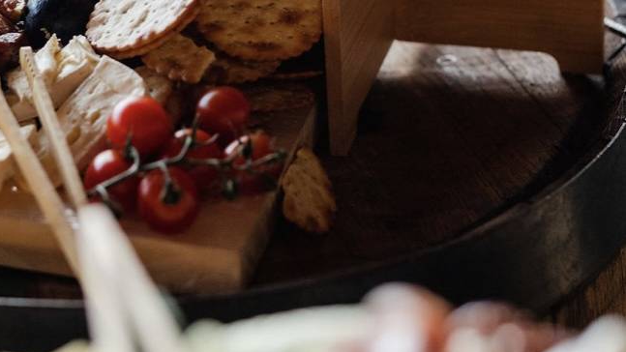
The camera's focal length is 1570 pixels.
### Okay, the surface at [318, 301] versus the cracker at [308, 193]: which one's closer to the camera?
the surface at [318, 301]

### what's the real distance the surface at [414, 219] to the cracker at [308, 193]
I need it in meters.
around 0.057 m

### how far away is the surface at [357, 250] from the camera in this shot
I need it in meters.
around 0.792 m

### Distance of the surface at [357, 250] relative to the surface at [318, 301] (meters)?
around 0.115 m

